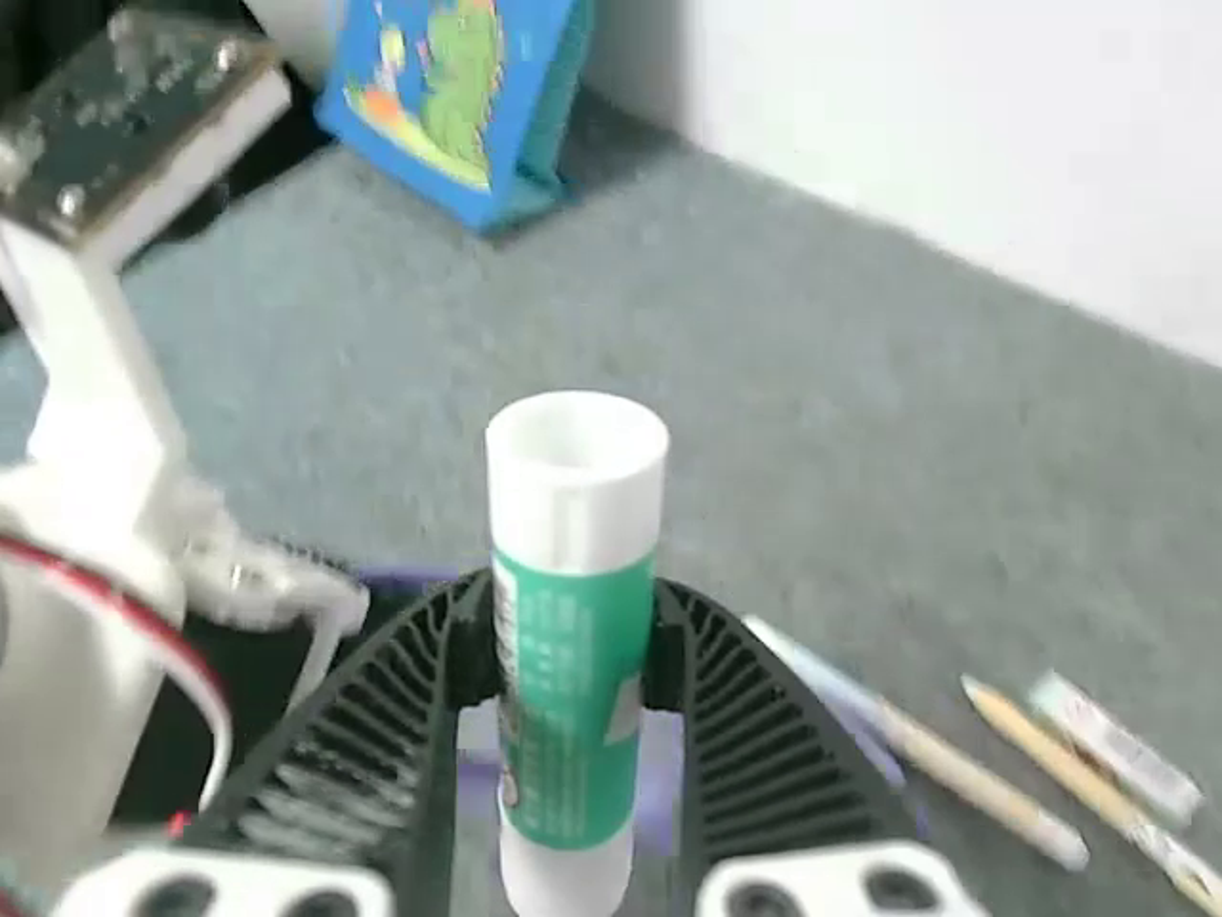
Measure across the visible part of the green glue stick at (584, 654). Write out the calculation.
Real size ~ 2.1 cm
Edge pixels: (497, 654), (646, 654)
Size in pixels = 646 - 497 = 149 px
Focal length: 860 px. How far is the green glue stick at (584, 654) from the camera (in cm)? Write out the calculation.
Distance = focal length * real size / size in pixels = 860 * 2.1 / 149 = 12.1 cm
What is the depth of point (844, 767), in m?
0.089
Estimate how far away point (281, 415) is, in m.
0.505
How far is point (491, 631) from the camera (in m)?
0.120
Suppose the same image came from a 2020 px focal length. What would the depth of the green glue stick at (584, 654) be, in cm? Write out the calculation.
Distance = focal length * real size / size in pixels = 2020 * 2.1 / 149 = 28.5 cm
